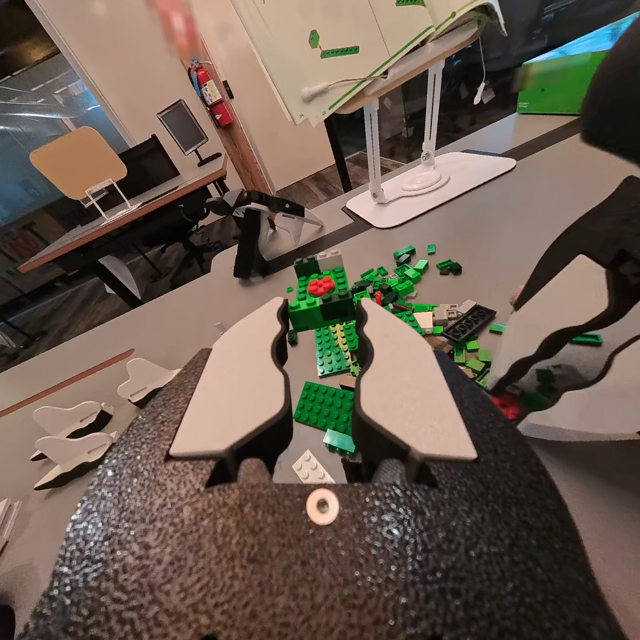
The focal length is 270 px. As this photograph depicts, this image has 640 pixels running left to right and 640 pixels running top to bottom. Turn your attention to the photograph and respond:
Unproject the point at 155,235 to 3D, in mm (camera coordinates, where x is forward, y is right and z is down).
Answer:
(1944, -1191, -614)

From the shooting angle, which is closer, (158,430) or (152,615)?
(152,615)

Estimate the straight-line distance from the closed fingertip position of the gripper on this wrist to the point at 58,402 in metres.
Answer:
0.515

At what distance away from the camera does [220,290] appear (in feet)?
1.421

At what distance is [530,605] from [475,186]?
17.84 inches

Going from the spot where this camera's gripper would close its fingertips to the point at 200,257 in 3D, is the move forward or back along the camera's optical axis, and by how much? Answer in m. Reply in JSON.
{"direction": "forward", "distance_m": 2.201}

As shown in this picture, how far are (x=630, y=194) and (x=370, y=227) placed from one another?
1.029 feet

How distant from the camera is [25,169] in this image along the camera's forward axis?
2.965 metres

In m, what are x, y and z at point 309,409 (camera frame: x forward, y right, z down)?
(0.212, -0.009, 0.071)

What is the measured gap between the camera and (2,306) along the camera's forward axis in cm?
368.0

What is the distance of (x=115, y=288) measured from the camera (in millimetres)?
1928

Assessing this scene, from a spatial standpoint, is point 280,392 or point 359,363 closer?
point 280,392

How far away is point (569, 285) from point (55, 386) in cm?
67.5

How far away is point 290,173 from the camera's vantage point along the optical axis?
11.573 feet

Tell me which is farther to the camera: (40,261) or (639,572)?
(40,261)

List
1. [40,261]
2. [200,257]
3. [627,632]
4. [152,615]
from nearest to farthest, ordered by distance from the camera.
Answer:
[152,615] < [627,632] < [40,261] < [200,257]

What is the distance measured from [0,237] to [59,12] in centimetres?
252.0

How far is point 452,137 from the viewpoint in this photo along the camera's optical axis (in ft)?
8.586

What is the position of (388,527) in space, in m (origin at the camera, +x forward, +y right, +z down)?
(0.047, 0.012, 0.036)

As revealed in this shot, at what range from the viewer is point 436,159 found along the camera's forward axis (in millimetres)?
496

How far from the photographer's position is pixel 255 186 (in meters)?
2.249

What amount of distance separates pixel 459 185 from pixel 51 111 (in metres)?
4.233

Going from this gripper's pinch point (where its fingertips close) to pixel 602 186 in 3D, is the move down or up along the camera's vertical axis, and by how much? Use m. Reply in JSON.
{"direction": "up", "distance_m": 0.135}

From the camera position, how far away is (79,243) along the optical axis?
141.8 centimetres

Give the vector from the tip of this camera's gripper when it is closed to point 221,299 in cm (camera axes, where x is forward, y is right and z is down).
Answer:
(26.5, -15.0, -2.2)

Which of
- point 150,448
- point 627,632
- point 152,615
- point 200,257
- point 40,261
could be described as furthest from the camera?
point 200,257

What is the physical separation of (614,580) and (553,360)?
113mm
